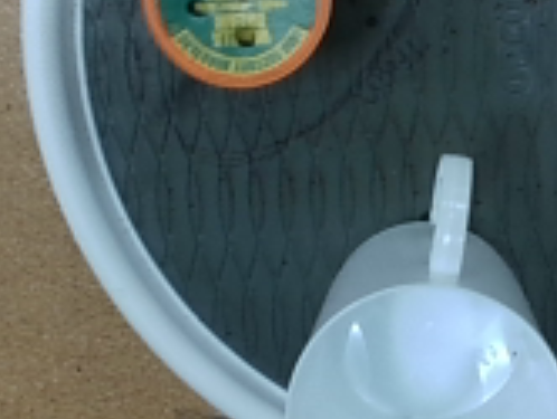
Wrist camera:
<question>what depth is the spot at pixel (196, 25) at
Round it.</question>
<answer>28 cm</answer>
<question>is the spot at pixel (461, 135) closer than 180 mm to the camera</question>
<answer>no</answer>
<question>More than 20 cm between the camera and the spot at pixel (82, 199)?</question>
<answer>yes</answer>
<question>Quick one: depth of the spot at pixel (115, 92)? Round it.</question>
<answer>33 cm</answer>
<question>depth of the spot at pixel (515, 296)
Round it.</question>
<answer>28 cm</answer>
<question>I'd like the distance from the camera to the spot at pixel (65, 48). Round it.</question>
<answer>33 cm</answer>
